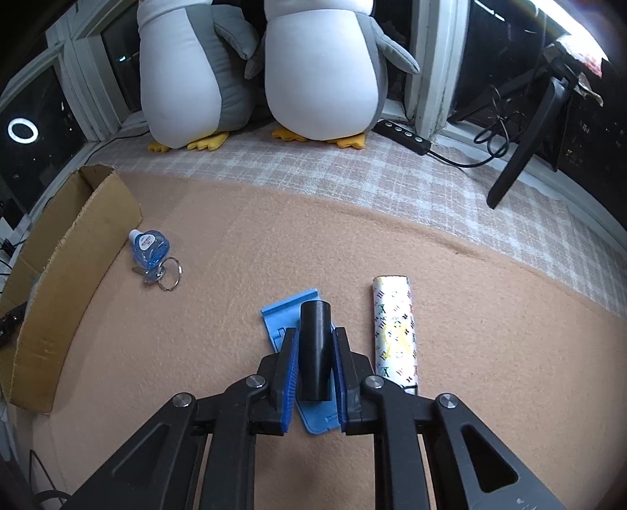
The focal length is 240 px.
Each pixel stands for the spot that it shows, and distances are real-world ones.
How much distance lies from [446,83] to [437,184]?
0.128 meters

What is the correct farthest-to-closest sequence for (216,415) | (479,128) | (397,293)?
(479,128), (397,293), (216,415)

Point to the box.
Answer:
(67, 255)

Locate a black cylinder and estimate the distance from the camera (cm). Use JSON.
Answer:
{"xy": [314, 353], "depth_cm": 11.4}

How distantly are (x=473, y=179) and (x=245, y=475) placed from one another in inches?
11.21

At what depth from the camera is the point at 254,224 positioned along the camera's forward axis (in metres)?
0.180

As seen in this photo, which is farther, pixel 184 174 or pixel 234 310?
pixel 184 174

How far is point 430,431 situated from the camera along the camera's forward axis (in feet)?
0.200

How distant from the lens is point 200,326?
143 mm

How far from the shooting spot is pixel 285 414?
0.067 meters

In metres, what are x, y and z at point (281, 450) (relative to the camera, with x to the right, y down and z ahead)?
(-0.018, 0.097, 0.105)

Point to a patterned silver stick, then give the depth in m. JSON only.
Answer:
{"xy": [394, 330], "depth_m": 0.125}

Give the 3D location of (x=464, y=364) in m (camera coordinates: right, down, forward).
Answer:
(0.092, 0.057, 0.120)

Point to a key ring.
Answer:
(176,268)

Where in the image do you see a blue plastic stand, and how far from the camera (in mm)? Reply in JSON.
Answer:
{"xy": [282, 314], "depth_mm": 142}

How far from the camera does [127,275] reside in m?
0.166

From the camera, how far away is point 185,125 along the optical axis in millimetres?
220

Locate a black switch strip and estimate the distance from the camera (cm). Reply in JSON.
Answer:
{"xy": [404, 135], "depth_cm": 22.5}

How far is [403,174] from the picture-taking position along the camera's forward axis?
20.5cm

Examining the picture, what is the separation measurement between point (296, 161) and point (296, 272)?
0.127 m

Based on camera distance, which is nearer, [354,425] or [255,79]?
[354,425]

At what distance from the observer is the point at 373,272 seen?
0.509ft

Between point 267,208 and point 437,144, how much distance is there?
0.686ft
